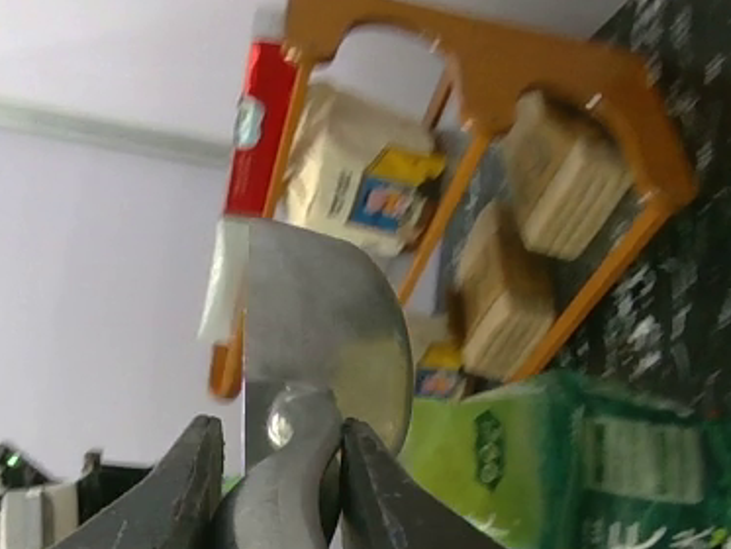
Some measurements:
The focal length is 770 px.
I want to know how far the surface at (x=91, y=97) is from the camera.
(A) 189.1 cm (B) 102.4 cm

B

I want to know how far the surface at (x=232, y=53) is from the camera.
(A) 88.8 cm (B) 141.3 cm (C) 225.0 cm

A

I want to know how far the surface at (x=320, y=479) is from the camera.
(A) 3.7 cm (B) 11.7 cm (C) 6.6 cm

B

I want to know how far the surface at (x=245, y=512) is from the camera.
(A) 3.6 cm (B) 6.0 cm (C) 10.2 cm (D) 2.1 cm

C

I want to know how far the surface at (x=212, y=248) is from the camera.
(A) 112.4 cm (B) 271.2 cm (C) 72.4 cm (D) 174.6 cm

A

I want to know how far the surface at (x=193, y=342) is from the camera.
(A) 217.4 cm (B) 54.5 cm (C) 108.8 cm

C

